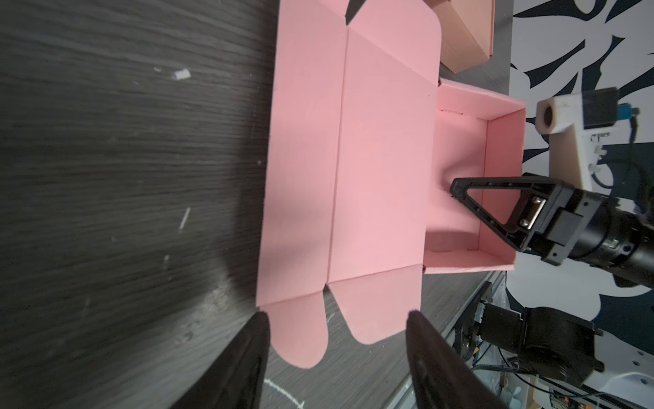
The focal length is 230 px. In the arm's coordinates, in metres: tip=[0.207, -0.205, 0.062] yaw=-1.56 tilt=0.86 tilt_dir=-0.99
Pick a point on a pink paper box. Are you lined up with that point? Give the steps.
Pink paper box: at (364, 165)
Spot straight below the gripper: (287, 299)
Error right in the image ≈ 0.053 m
Error up in the image ≈ 0.066 m
Image right, in the arm's axes = (cos(yaw), sin(yaw)) = (cos(-1.56), sin(-1.56)) = (0.011, -1.000)
Image up, in the arm's axes = (-sin(yaw), cos(yaw)) = (1.000, 0.011)
Move = error right × image right + error up × image up = 0.053 × (0.011, -1.000) + 0.066 × (1.000, 0.011) = (0.067, -0.052) m
Goal = tip + move = (0.207, -0.205) + (0.067, -0.052) = (0.274, -0.257) m
Distance to move = √(0.067² + (-0.052)²) = 0.085 m
Lined up (within 0.02 m)? 0.085 ≥ 0.02, so no
